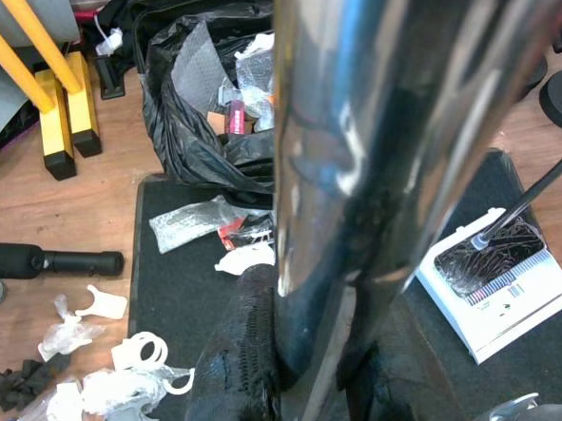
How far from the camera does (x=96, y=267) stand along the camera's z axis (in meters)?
0.77

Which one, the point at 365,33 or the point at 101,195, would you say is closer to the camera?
the point at 365,33

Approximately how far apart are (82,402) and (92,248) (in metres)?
0.30

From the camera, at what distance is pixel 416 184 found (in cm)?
4.8

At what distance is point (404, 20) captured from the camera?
0.04m

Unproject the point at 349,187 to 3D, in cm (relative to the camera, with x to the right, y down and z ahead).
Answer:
(0.9, -0.3, 5.0)

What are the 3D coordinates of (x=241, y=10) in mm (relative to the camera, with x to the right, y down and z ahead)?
(-78, -395, 751)

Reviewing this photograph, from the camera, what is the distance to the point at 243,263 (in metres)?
0.76

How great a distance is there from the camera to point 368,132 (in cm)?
4.6

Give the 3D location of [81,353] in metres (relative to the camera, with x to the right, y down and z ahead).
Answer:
(-0.382, 0.273, 0.734)

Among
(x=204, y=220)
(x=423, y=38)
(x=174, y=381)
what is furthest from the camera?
(x=204, y=220)

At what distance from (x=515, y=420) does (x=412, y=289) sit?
37.1cm

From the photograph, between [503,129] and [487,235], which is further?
[503,129]

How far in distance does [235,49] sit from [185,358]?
61.5 centimetres

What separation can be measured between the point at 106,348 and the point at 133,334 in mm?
56

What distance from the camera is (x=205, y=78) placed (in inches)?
29.30

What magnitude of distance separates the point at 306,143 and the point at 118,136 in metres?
1.00

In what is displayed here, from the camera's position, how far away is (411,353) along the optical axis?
0.213 ft

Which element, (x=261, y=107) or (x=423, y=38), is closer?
(x=423, y=38)

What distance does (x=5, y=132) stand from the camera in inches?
36.55

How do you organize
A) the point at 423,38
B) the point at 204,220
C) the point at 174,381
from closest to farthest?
1. the point at 423,38
2. the point at 174,381
3. the point at 204,220

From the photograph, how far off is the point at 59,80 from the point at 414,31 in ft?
3.44

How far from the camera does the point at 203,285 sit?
781mm
